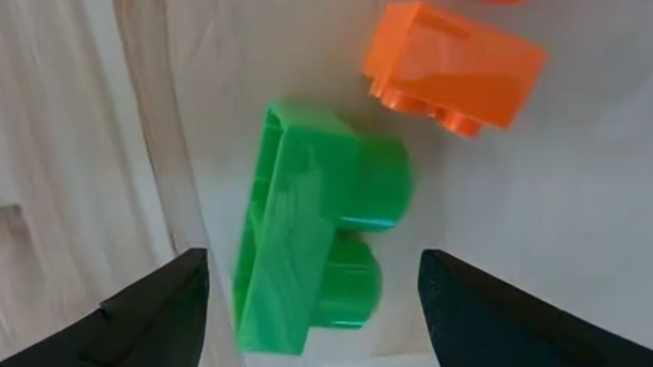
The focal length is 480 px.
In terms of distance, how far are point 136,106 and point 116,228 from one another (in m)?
0.04

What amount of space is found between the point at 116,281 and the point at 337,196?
85 millimetres

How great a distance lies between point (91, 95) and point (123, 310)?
8.5cm

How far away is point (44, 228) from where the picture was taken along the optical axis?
143 millimetres

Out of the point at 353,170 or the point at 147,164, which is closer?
the point at 353,170

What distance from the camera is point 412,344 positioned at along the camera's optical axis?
0.17 meters

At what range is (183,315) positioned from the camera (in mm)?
80

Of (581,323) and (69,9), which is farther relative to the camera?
(69,9)

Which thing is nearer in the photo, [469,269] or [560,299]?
[469,269]

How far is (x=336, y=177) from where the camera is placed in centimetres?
11.5

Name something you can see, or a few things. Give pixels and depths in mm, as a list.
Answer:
- green block [314,233]: 118 mm
- orange block [453,65]: 107 mm

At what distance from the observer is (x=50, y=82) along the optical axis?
129 millimetres

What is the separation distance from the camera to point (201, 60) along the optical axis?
0.13 metres

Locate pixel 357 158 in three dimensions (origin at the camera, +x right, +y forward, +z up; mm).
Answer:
(7, 117, 6)

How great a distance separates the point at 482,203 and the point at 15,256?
5.99 inches

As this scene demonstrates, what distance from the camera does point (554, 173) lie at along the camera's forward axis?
0.15m

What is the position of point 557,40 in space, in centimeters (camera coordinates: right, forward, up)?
(6.5, 14.1, 4.1)

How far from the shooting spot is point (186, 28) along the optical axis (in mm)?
129
